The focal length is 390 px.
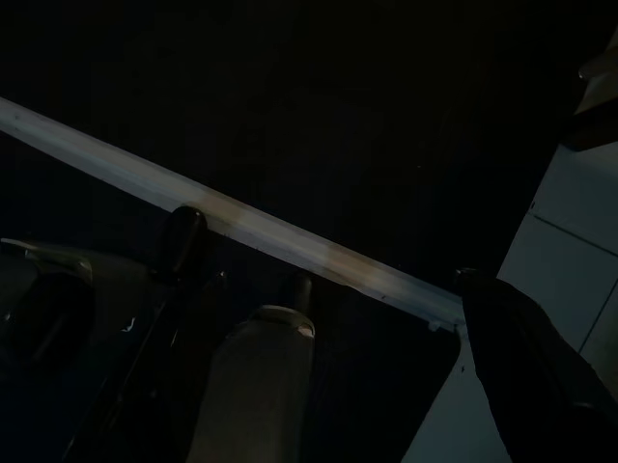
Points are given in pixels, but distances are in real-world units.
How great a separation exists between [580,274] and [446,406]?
328 mm

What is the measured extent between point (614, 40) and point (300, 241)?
2.122 ft

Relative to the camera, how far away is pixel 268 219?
661mm

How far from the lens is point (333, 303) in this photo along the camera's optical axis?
659 millimetres

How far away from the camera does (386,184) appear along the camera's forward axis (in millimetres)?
667

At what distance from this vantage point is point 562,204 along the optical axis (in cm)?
67.5

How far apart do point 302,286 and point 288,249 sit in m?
0.07

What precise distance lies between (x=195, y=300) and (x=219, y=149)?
611 millimetres

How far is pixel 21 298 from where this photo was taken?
0.29 metres

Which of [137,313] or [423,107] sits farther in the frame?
[423,107]

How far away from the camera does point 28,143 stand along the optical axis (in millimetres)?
670

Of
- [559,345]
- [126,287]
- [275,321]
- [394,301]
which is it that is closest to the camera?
[559,345]

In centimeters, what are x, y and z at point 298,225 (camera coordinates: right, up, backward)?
(-1.5, 0.3, -66.1)

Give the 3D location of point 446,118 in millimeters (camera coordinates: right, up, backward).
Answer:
(241, 189, -672)

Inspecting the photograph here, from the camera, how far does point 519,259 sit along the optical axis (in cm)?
67.1

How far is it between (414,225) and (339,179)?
5.94 inches

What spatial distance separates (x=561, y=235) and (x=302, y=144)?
47.8 centimetres

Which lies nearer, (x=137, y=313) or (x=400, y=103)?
(x=137, y=313)

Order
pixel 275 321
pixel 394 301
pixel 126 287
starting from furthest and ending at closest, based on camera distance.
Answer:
pixel 394 301 → pixel 126 287 → pixel 275 321

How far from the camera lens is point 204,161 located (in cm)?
66.3

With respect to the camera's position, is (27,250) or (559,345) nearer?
(559,345)

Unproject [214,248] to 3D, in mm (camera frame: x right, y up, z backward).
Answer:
(-158, -36, -662)

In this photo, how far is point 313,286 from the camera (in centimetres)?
66.0
